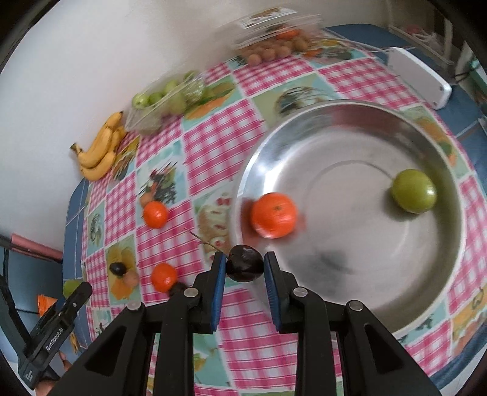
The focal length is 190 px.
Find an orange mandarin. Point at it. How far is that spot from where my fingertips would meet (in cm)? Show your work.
Where the fingertips would meet: at (244, 260), depth ≈ 12.9 cm
Orange mandarin: at (273, 214), depth ≈ 15.2 cm
Ahead = object depth - fingertip depth = 15.2 - 12.9 = 2.3 cm
Right of the fingertips ≈ 2.4 cm
Down from the fingertips ≈ -3.2 cm
Distance = sqrt(ahead^2 + right^2 + down^2) = sqrt(2.3^2 + 2.4^2 + (-3.2)^2) = 4.6 cm
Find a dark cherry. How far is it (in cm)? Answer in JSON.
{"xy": [245, 267], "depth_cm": 11.6}
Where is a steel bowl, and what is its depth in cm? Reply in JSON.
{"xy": [359, 121], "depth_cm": 15.9}
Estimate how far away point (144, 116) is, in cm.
27.5
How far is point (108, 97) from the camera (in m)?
0.321
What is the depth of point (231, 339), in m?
0.163
